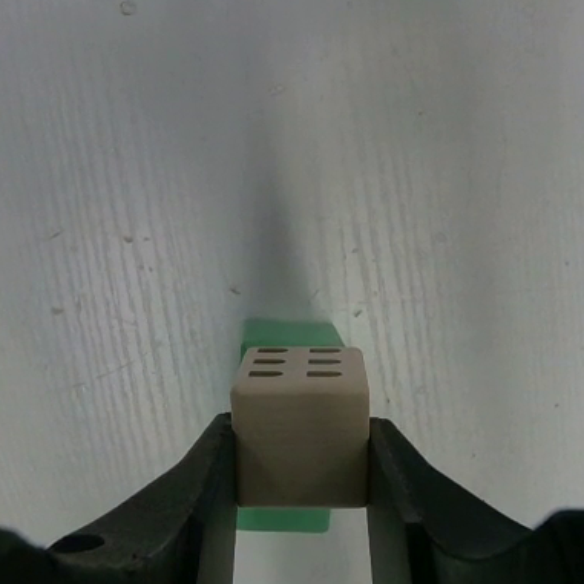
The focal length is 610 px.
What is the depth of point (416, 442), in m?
0.210
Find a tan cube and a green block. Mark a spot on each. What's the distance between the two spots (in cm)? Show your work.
Tan cube: pixel (299, 399), depth ≈ 12.9 cm
Green block: pixel (262, 333), depth ≈ 19.5 cm
Difference in the image plane ≈ 2.0 cm
Depth difference = 19.5 - 12.9 = 6.6 cm
Straight-line distance = √(difference in the image plane² + depth difference²) = √(2.0² + 6.6²) = 6.9 cm
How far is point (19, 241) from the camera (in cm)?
18.2
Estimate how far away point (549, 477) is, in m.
0.219
